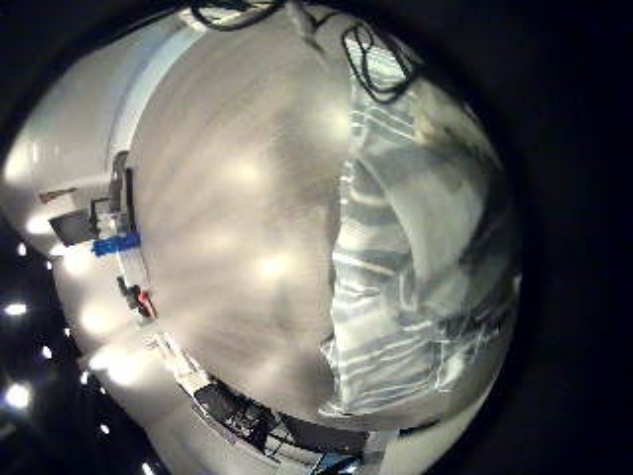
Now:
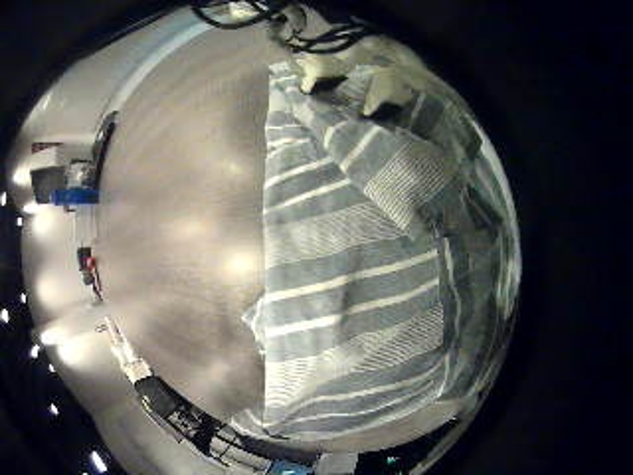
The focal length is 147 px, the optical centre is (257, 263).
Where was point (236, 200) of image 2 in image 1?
[309, 284]
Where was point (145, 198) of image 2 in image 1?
[214, 264]
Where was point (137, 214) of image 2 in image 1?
[207, 274]
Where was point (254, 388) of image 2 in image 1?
[323, 389]
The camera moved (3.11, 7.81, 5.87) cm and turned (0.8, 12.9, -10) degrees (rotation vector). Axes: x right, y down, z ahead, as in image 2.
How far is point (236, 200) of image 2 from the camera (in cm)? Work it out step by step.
Match in image 1: (309, 284)
Lens distortion: small
Without the rotation = (309, 284) rotated by (-0.8, -12.9, 10) degrees = (270, 291)
Parallax in y = 291 - 200 = 91 px
Pixels from centre = 291 - 263 = 28 px
Depth = (focal length × move down - pixels from centre × move ahead) / parallax = (147 × 7.81 - 28 × 5.87) / 91 = (1148.07 - 164.36) / 91 = 983.71 / 91 = 10.8 cm
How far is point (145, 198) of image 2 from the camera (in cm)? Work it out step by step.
Match in image 1: (214, 264)
Lens distortion: too large to triangulate
Depth ≈ 16.5 cm
